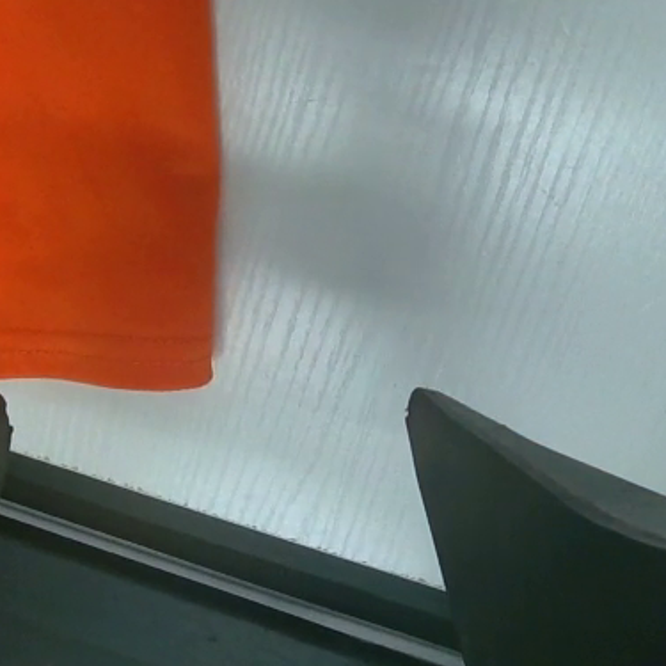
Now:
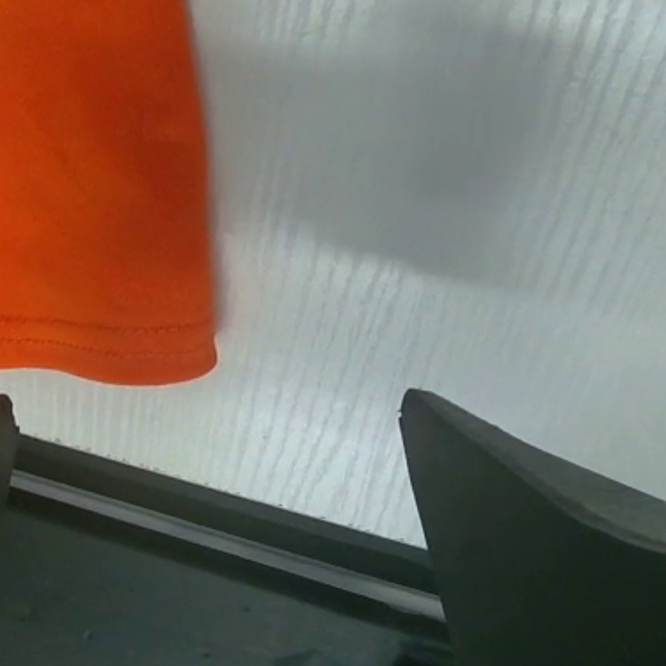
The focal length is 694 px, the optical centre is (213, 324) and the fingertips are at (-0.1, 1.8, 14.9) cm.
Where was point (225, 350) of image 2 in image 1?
[218, 371]
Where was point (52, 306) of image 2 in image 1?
[66, 319]
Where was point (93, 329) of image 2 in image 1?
[102, 340]
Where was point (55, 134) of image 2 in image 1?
[89, 168]
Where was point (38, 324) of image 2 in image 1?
[50, 335]
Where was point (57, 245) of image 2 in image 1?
[77, 265]
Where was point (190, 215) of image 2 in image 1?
[200, 247]
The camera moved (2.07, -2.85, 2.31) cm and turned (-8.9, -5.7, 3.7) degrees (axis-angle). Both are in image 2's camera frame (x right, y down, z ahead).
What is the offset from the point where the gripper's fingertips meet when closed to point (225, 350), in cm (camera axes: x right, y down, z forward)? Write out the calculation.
Same point in image 1: (218, 371)
Lens distortion: small
Corrected for the turn = (218, 371) rotated by (8.9, 5.7, -3.7) degrees = (287, 260)
Shift in y = 260 − 350 = -90 px
Pixels from centre = 260 − 324 = -64 px
Depth = (focal length × move down − pixels from centre × move ahead) / shift = (694 × (-2.85) − (-64) × 2.31) / (-90) = (-1977.9 − (-147.84)) / (-90) = -1830.06 / (-90) = 20.3 cm
Right of the camera = (x − centre x) × depth / focal length = (225 − 213) × 20.3 / 694 = 0.4 cm
Down from the camera = (y − centre y) × depth / focal length = (350 − 324) × 20.3 / 694 = 0.8 cm
Offset = (right, down, depth) − fingertips = (0.4, 0.8, 20.3) − (-0.1, 1.8, 14.9) = (0.5, -1.0, 5.4) cm
Between the fingers? no
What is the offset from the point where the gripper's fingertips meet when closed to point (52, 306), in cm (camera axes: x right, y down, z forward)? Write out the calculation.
Same point in image 1: (66, 319)
Lens distortion: small
Corrected for the turn = (66, 319) rotated by (8.9, 5.7, -3.7) degrees = (132, 218)
Shift in y = 218 − 306 = -88 px
Pixels from centre = 218 − 324 = -106 px
Depth = (focal length × move down − pixels from centre × move ahead) / shift = (694 × (-2.85) − (-106) × 2.31) / (-88) = (-1977.9 − (-244.86)) / (-88) = -1733.04 / (-88) = 19.7 cm
Right of the camera = (x − centre x) × depth / focal length = (52 − 213) × 19.7 / 694 = -4.6 cm
Down from the camera = (y − centre y) × depth / focal length = (306 − 324) × 19.7 / 694 = -0.5 cm
Offset = (right, down, depth) − fingertips = (-4.6, -0.5, 19.7) − (-0.1, 1.8, 14.9) = (-4.5, -2.3, 4.8) cm
Between the fingers? no
